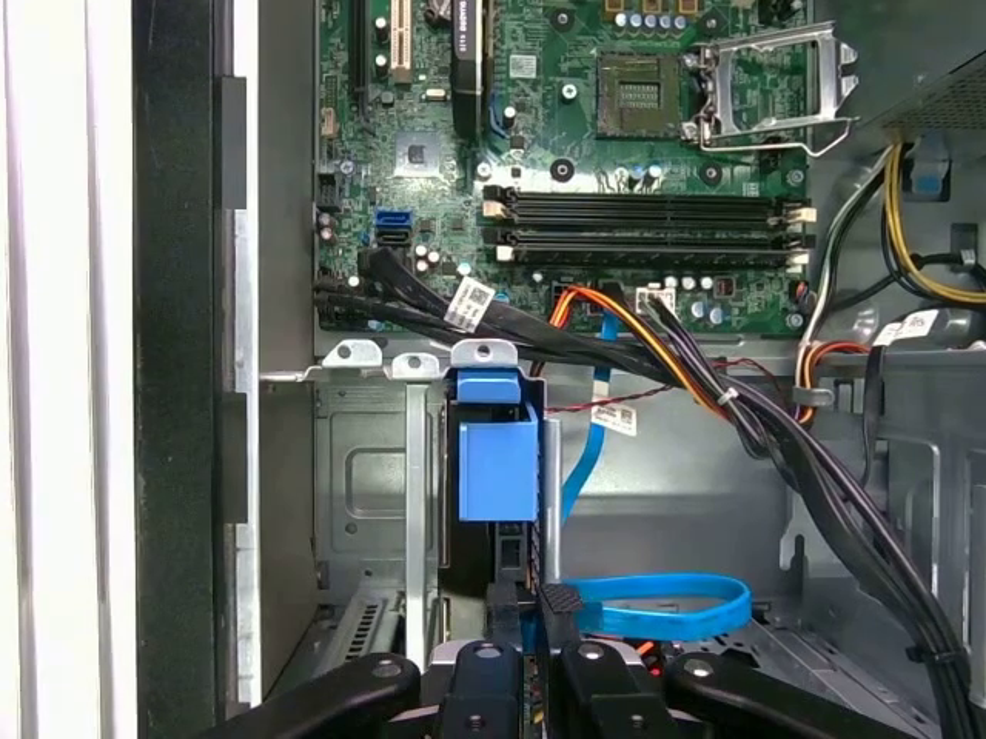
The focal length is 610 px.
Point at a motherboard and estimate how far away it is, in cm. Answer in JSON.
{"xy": [501, 142], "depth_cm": 30.2}
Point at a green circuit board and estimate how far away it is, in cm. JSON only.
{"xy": [392, 153], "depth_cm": 29.9}
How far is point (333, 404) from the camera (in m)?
0.311
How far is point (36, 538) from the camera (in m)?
0.314
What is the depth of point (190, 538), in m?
0.142
